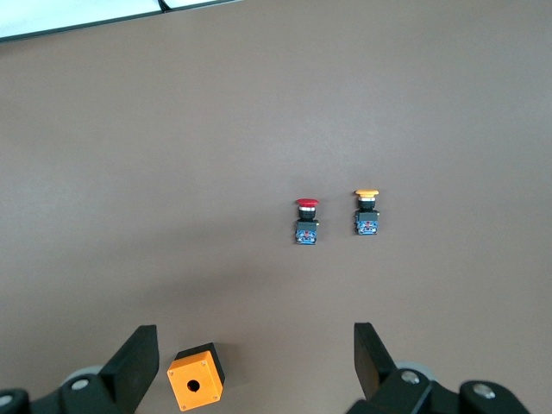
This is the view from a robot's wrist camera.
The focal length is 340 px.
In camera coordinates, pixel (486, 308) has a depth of 61.3 cm.
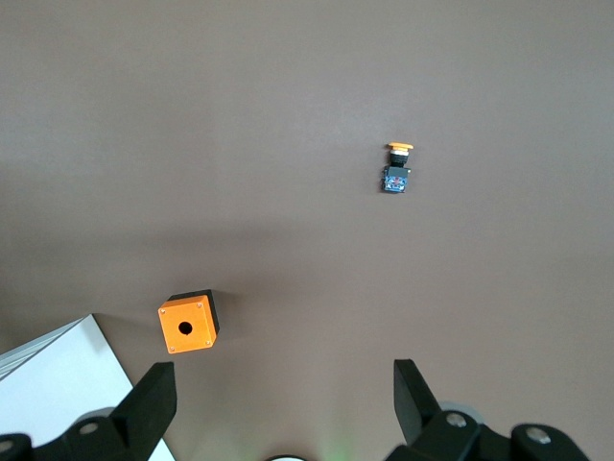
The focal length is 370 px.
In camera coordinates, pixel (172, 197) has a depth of 60.9 cm.
